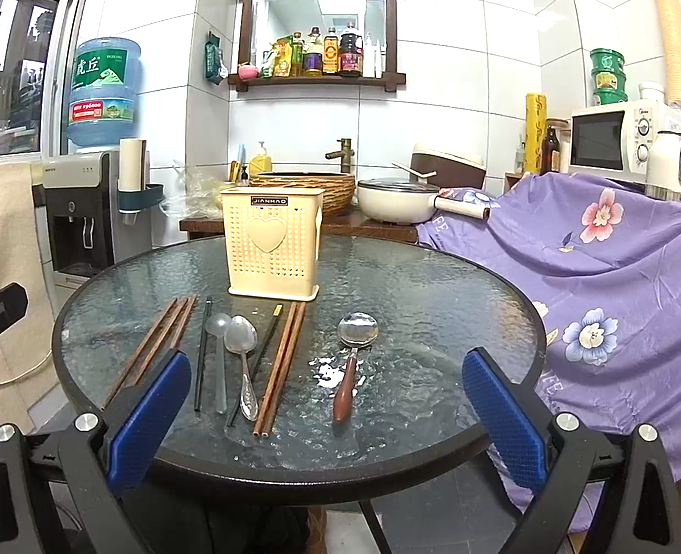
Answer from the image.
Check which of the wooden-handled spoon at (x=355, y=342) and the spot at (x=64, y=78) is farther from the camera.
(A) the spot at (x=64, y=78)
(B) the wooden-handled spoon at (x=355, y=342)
A
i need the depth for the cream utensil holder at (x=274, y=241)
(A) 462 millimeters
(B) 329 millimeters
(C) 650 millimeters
A
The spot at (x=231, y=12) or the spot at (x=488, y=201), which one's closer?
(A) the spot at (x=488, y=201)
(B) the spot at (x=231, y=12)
A
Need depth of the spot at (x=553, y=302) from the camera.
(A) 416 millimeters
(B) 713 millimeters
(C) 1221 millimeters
B
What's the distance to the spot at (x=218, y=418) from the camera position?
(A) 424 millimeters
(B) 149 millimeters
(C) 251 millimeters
C
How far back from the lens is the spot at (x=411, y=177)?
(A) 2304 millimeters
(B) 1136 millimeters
B
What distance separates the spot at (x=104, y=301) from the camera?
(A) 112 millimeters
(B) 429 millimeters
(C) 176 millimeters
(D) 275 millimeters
B
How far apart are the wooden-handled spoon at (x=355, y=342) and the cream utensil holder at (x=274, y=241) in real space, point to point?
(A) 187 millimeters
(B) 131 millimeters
A
